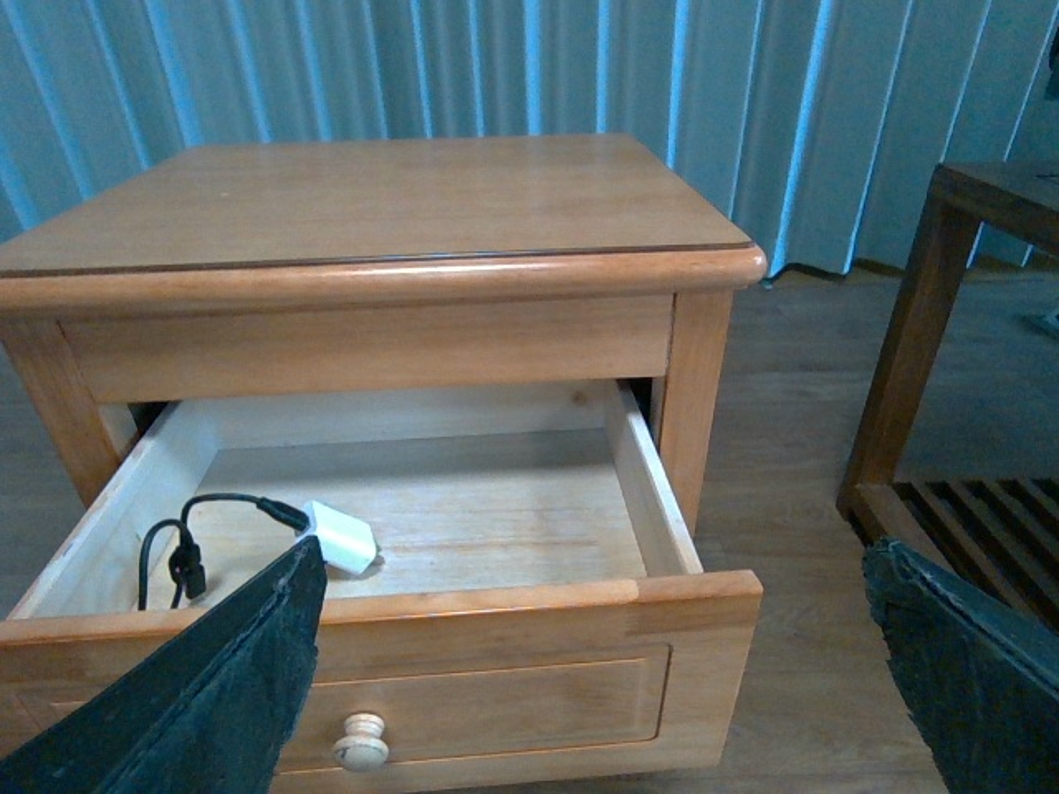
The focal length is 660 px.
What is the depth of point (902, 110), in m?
1.507
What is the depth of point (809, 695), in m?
0.685
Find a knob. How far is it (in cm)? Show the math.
Position in the image: (361, 751)
Edges: (336, 742), (383, 742)
Span in pixels = 383 - 336 = 47 px
Physical span ≈ 2.1 cm
Depth = focal length · physical span / span in pixels = 660 · 2.1 / 47 = 29.5 cm
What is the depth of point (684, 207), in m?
0.467
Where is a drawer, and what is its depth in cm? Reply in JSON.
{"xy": [541, 632], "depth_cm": 29.1}
